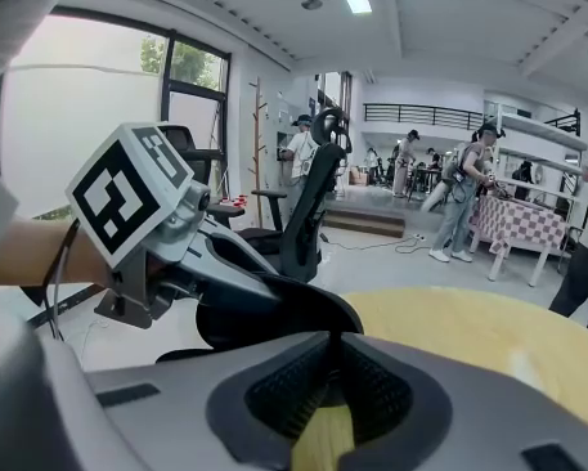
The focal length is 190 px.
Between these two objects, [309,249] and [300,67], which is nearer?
[309,249]

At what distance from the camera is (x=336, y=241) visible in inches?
94.73

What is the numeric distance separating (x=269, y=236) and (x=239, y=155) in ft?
6.022

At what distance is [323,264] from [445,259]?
136.4cm

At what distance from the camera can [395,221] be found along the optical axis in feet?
8.623

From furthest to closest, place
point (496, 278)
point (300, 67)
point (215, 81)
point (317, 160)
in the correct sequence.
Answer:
point (300, 67) → point (215, 81) → point (496, 278) → point (317, 160)

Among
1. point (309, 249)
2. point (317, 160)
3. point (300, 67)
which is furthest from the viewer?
point (300, 67)

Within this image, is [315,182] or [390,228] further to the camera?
[390,228]

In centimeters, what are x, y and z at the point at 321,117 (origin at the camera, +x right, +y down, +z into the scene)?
(8.9, -46.1, 68.3)

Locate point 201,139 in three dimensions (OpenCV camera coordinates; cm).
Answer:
(-134.1, -131.9, 253.6)

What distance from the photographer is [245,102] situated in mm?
2394

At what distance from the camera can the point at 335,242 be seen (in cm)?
236.1

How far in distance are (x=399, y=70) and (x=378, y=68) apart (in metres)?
0.332

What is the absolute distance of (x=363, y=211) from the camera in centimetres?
285.8

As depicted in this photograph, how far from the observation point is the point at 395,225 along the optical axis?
8.370 feet

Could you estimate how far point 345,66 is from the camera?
252.1 centimetres

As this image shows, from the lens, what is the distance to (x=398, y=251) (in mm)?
2016

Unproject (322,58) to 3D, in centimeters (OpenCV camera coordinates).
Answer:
(32.8, -307.0, 264.3)

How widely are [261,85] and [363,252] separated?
2845 millimetres

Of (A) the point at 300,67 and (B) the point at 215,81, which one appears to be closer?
(B) the point at 215,81

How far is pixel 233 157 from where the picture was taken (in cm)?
264.2

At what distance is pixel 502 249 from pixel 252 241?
2057 millimetres

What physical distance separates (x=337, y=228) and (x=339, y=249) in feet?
2.458
